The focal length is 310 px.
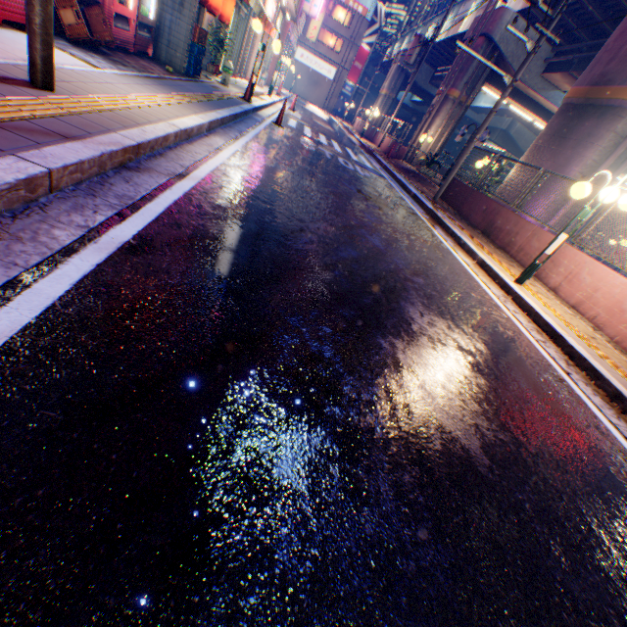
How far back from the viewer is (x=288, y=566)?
1.18 m

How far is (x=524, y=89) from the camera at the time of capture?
1998 centimetres

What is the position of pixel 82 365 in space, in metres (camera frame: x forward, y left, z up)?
(1.43, 1.06, -0.24)

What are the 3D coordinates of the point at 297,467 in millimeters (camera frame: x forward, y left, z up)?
(1504, 78, -740)

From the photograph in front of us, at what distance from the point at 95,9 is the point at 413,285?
8.18m

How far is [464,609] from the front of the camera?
4.39 feet

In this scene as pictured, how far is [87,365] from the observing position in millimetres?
1444

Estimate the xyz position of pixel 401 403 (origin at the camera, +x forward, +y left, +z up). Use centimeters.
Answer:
(222, -62, -63)

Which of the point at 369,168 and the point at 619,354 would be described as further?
the point at 369,168

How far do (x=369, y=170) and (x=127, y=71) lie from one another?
8.92m

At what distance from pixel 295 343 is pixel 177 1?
1069cm

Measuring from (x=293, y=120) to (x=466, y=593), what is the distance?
58.3 ft

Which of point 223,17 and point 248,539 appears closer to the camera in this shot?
point 248,539

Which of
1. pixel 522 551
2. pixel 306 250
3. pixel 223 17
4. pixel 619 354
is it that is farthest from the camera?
pixel 223 17

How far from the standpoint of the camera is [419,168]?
795 inches

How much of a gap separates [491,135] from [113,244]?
52.1m

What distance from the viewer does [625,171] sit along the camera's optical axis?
78.1 ft

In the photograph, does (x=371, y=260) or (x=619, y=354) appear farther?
(x=619, y=354)

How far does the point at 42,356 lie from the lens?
4.56ft

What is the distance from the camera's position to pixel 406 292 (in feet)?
12.9

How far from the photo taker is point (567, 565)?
175 cm

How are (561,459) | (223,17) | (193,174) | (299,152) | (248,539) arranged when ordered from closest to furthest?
(248,539) → (561,459) → (193,174) → (299,152) → (223,17)

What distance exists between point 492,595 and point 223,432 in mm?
1442
